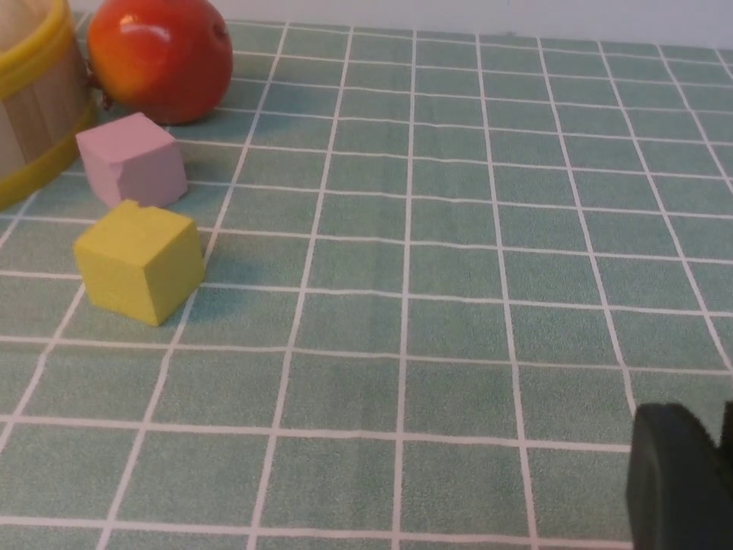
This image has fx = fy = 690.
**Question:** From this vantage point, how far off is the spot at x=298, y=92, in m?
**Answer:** 0.467 m

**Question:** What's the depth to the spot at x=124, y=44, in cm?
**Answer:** 38.3 cm

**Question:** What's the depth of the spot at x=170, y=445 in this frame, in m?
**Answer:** 0.265 m

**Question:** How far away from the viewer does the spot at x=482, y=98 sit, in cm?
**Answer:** 46.8 cm

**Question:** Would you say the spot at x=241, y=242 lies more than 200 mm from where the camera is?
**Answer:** yep

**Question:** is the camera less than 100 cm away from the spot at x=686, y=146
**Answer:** yep

